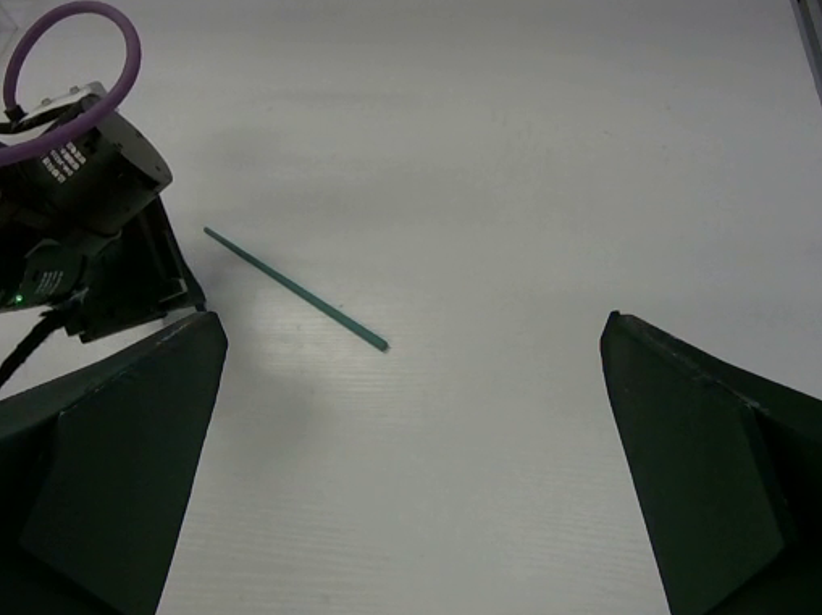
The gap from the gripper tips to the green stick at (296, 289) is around 13.8 inches.
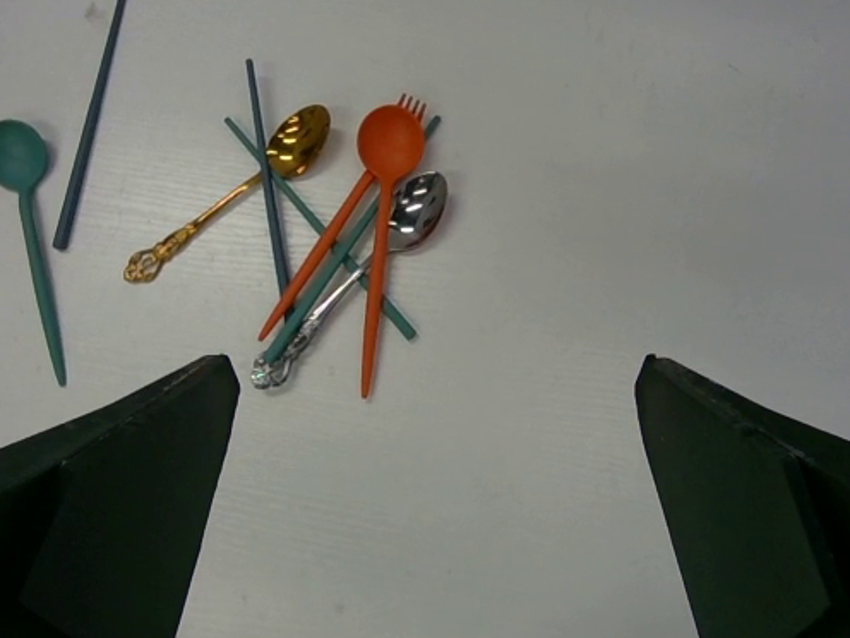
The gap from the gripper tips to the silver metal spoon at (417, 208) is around 10.1 inches.
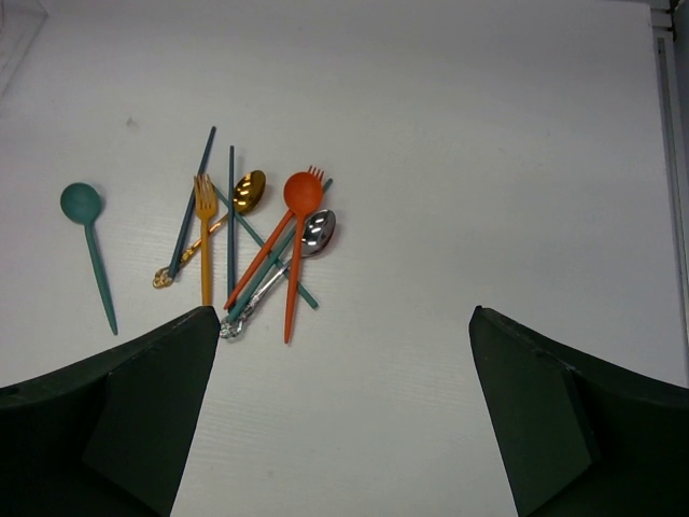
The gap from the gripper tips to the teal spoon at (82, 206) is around 16.8 inches.
